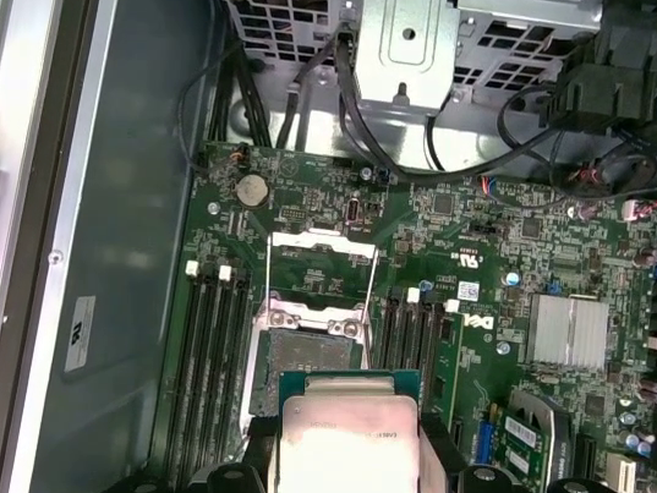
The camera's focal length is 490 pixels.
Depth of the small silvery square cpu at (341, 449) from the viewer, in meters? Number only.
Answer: 0.147
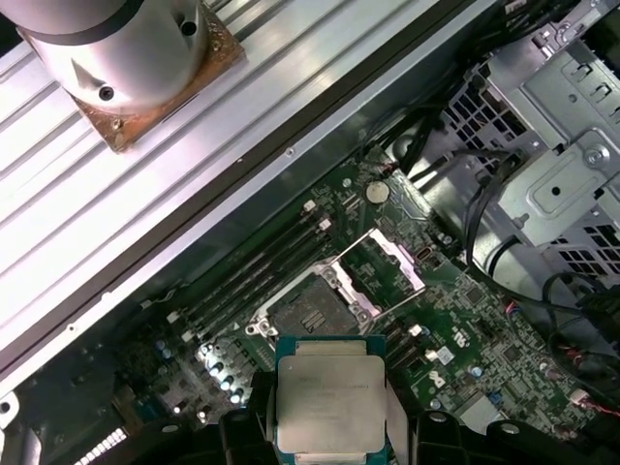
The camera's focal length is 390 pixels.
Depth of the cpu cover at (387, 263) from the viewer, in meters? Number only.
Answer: 0.334
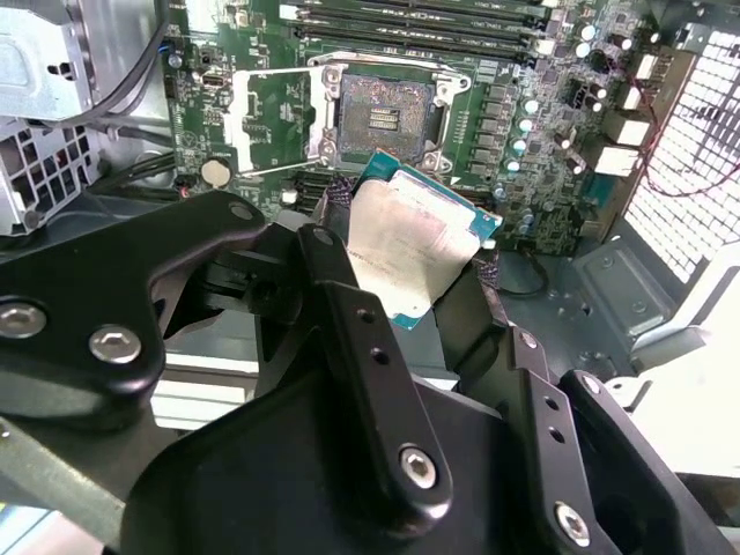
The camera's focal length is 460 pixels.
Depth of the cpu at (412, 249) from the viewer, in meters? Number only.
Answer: 0.143
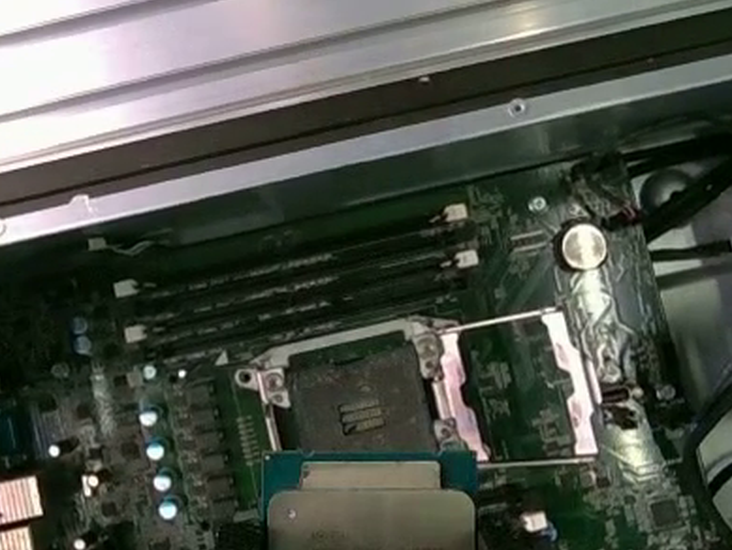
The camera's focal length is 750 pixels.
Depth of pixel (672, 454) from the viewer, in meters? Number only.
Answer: 0.339
